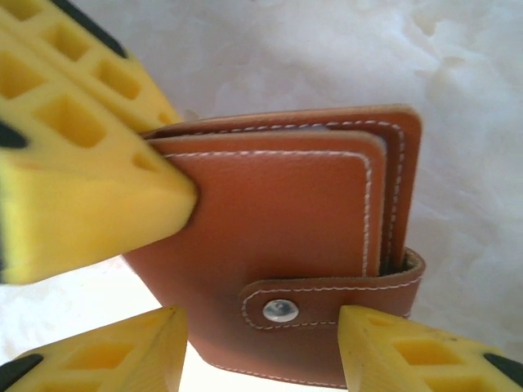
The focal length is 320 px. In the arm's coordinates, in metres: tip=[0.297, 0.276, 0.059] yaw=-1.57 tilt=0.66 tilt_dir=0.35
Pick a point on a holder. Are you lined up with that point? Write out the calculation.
Holder: pixel (278, 220)
Going straight down, the gripper lands at: (263, 320)
Gap right in the picture: about 0.010 m
Gap up in the picture: about 0.027 m
Picture right, in the arm's axes = (cos(yaw), sin(yaw)) = (cos(-1.57), sin(-1.57)) = (0.001, -1.000)
Picture up, in the arm's axes = (-sin(yaw), cos(yaw)) = (1.000, 0.001)
Move = gap right * picture right + gap up * picture up = 0.010 * (0.001, -1.000) + 0.027 * (1.000, 0.001) = (0.027, -0.010) m
Goal = tip + move = (0.297, 0.276) + (0.027, -0.010) = (0.324, 0.266) m
Distance to move = sqrt(0.027^2 + (-0.010)^2) = 0.029 m
Lined up (within 0.02 m)? 0.029 >= 0.02, so no
